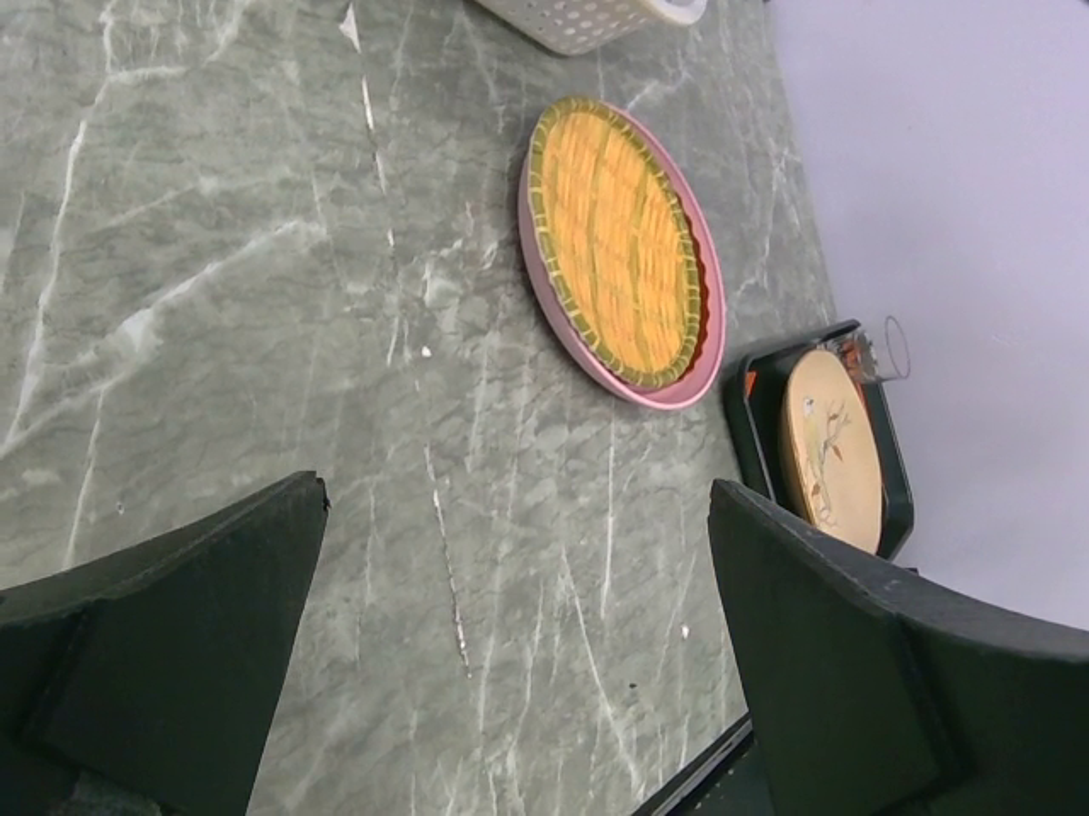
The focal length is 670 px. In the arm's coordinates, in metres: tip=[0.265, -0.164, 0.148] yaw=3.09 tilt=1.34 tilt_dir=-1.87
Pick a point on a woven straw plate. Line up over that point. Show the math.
Woven straw plate: at (610, 225)
Where the gripper would land: (255, 549)
Offset right in the picture ≈ 0.178 m
Offset up in the picture ≈ 0.220 m
Picture right, in the arm's axes = (cos(yaw), sin(yaw)) = (cos(3.09), sin(3.09)) = (-0.999, 0.052)
Picture up, in the arm's axes = (-sin(yaw), cos(yaw)) = (-0.052, -0.999)
Move = offset right * picture right + offset up * picture up = 0.178 * (-0.999, 0.052) + 0.220 * (-0.052, -0.999) = (-0.189, -0.211) m
Target = tip + move = (0.265, -0.164) + (-0.189, -0.211) = (0.076, -0.375) m
Distance to move = sqrt((-0.189)^2 + (-0.211)^2) = 0.283 m
Already lined up (within 0.02 m)? 0.283 >= 0.02, so no
